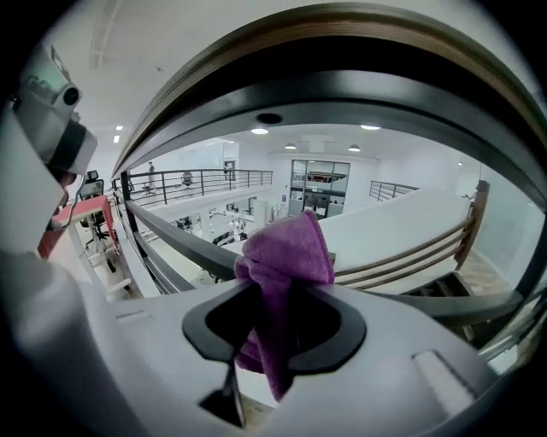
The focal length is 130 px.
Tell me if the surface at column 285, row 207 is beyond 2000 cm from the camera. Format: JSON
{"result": false}
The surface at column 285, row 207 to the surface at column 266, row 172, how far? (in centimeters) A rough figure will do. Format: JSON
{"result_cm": 261}
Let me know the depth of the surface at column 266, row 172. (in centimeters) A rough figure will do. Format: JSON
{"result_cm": 766}
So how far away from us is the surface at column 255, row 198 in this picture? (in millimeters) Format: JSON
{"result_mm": 9520}
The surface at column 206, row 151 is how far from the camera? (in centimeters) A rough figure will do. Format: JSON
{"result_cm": 593}
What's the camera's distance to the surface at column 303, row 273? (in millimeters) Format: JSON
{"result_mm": 88}
